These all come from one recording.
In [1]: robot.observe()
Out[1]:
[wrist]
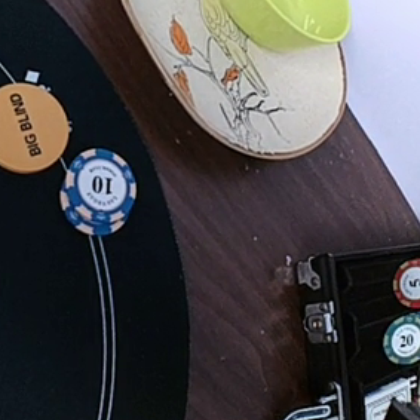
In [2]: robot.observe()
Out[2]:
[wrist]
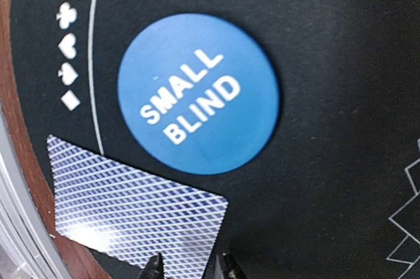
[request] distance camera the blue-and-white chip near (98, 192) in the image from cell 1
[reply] Around 263 mm.
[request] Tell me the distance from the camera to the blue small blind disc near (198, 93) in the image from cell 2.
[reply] I'd say 68 mm.
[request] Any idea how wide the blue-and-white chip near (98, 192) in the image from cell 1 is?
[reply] Maybe 41 mm.
